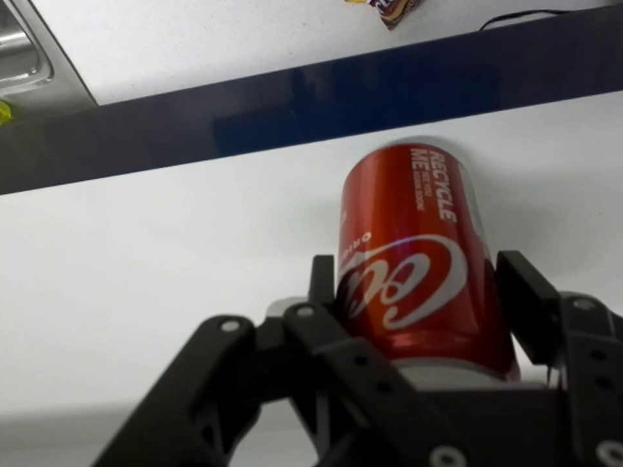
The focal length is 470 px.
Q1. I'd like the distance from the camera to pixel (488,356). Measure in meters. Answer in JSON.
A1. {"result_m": 0.125}

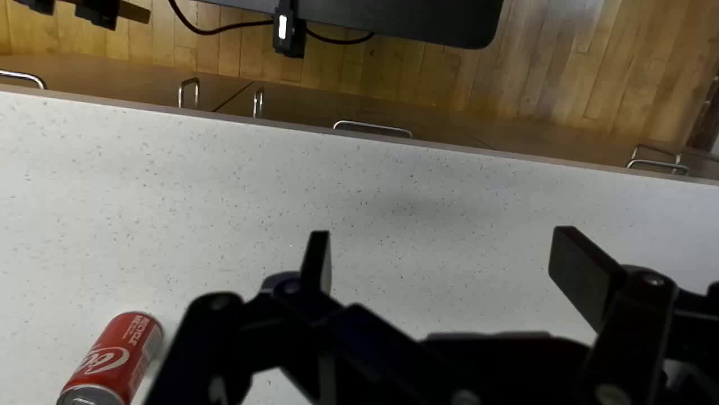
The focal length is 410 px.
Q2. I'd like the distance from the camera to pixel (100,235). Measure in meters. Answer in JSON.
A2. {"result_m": 0.410}

